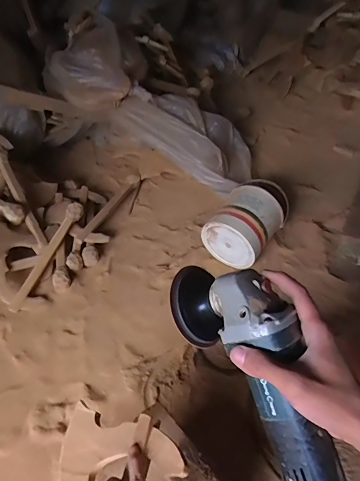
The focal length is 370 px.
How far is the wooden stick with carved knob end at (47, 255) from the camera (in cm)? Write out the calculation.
Edge pixels: (79, 203), (14, 311)
True size ≈ 39.1 cm
Size in pixels = sqrt((79 - 14)^2 + (311 - 203)^2) = 126 px
Depth = focal length * true size / size in pixels = 370 * 39.1 / 126 = 114.8 cm
